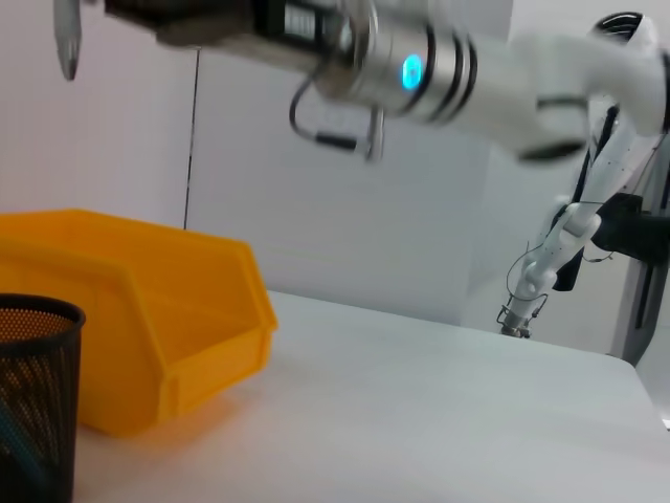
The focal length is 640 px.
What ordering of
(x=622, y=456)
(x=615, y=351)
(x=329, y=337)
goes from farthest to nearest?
(x=615, y=351) > (x=329, y=337) > (x=622, y=456)

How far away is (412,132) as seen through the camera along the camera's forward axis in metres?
0.803

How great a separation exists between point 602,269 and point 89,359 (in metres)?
2.144

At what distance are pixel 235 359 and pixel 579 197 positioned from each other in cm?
169.7

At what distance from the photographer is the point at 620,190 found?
188.2 cm

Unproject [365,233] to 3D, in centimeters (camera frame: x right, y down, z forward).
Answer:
(4.9, -2.8, 83.6)

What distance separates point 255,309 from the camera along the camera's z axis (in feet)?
1.636

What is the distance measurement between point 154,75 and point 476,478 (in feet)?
1.927

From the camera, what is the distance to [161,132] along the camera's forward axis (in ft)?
2.652

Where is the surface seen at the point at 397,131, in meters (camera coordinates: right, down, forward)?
(0.087, -0.156, 0.808)

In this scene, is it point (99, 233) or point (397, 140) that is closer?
point (99, 233)

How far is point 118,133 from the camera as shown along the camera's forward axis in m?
0.725

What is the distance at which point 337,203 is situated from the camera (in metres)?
0.841

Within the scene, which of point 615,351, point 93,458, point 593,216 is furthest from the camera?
point 615,351

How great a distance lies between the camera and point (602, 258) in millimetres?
2221

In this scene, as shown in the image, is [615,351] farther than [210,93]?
Yes

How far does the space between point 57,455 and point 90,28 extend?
476mm

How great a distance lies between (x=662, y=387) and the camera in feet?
6.244

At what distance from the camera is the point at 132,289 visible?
383mm

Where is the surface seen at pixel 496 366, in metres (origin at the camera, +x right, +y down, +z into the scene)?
(0.173, 0.115, 0.660)

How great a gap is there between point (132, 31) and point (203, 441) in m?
0.489

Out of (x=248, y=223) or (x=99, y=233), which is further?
(x=248, y=223)

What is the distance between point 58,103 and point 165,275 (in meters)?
0.226
